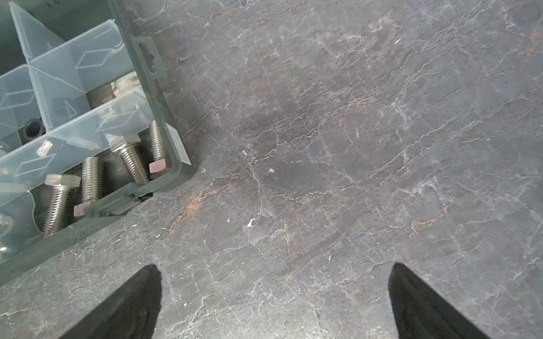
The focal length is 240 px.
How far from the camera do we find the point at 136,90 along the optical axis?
0.173 m

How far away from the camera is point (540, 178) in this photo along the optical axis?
20.1 centimetres

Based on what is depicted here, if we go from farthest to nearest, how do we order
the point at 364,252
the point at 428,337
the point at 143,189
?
the point at 364,252, the point at 143,189, the point at 428,337

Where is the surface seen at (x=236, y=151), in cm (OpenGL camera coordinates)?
(-3.3, 1.6, -22.2)

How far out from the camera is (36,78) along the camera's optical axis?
18.2cm

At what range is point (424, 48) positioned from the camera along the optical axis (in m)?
0.222

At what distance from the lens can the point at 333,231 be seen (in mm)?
208

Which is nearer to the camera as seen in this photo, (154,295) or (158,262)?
(154,295)

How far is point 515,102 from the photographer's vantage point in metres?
0.210

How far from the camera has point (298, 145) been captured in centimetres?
21.9

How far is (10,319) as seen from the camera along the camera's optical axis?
21.9cm

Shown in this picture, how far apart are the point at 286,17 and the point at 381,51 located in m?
0.103

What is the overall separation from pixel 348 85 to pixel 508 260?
0.189 m

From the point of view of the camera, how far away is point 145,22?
0.811 ft

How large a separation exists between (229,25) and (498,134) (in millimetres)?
276

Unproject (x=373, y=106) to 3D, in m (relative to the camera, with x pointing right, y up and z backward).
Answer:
(0.097, 0.057, -0.219)

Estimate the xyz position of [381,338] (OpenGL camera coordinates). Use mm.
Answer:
(86, -123, -196)

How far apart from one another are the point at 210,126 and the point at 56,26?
182mm

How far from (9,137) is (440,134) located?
405mm

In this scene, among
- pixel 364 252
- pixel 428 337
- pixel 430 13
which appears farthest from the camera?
pixel 430 13

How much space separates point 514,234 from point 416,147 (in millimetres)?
99

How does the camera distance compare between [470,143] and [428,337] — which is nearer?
[428,337]
